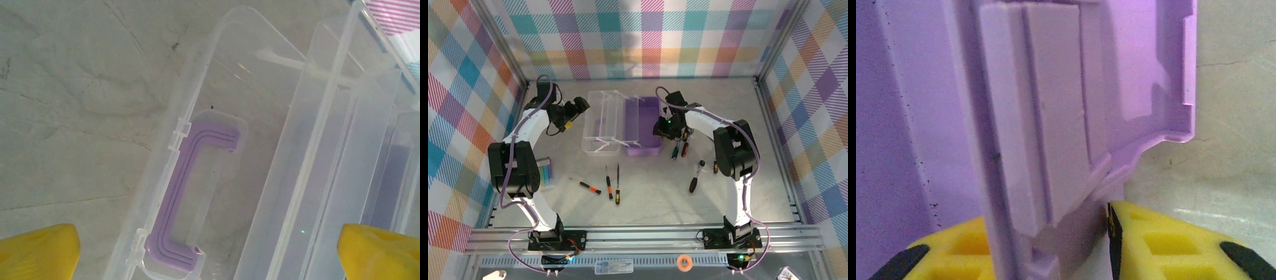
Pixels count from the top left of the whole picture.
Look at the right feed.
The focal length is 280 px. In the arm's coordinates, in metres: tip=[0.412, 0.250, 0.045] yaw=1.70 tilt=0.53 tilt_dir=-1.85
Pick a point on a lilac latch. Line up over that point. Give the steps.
Lilac latch: at (1129, 64)
Where the gripper would land: (1106, 175)
Gap right in the image ≈ 0.013 m
Gap up in the image ≈ 0.049 m
Image right, in the arm's axes = (cos(yaw), sin(yaw)) = (cos(1.70), sin(1.70)) = (-0.129, 0.992)
Image up, in the arm's axes = (-sin(yaw), cos(yaw)) = (-0.992, -0.129)
Move = gap right × image right + gap up × image up = 0.013 × (-0.129, 0.992) + 0.049 × (-0.992, -0.129) = (-0.050, 0.007) m
Target = tip + move = (0.412, 0.250) + (-0.050, 0.007) = (0.362, 0.257) m
Distance to move = √((-0.050)² + 0.007²) = 0.050 m
Lined up before moving (within 0.02 m)? 0.050 ≥ 0.02, so no
